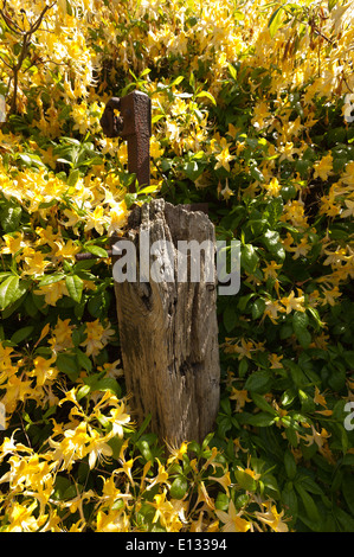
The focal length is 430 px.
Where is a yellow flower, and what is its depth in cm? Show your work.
Location: (232, 520)
Edges: (216, 511), (246, 531)
Size in pixels = √((246 - 216)² + (531 - 511)²) = 36 px
Actual size ≈ 5.0 cm
Depth = focal length · actual size / size in pixels = 430 · 5.0 / 36 = 59.7 cm
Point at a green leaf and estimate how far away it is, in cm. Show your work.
Location: (309, 505)
Edges: (297, 484), (320, 526)
Size in pixels = √((320 - 297)² + (526 - 484)²) = 48 px
Actual size ≈ 7.8 cm
Depth = focal length · actual size / size in pixels = 430 · 7.8 / 48 = 69.9 cm
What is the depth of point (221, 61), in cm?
97.2
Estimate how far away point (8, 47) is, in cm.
96.3
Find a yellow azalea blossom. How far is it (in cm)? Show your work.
Location: (97, 448)
Edges: (90, 469), (98, 433)
Size in pixels = √((98 - 90)² + (469 - 433)²) = 37 px
Actual size ≈ 4.9 cm
Depth = focal length · actual size / size in pixels = 430 · 4.9 / 37 = 56.9 cm
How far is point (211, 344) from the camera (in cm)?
73.3
